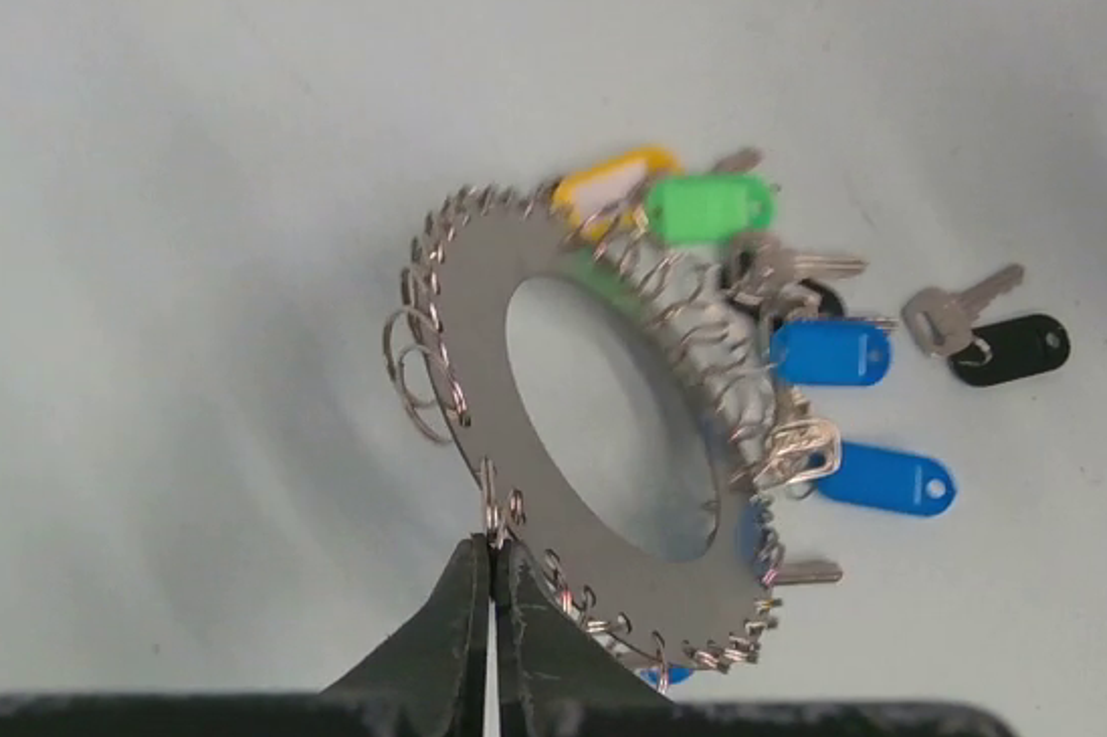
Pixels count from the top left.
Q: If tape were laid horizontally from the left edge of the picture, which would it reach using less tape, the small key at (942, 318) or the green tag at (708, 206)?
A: The green tag
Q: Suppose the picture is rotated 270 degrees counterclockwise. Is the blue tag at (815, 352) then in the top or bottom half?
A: Bottom
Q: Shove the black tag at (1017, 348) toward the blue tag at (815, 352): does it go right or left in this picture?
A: Left
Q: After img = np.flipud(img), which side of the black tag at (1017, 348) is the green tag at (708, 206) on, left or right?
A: Left
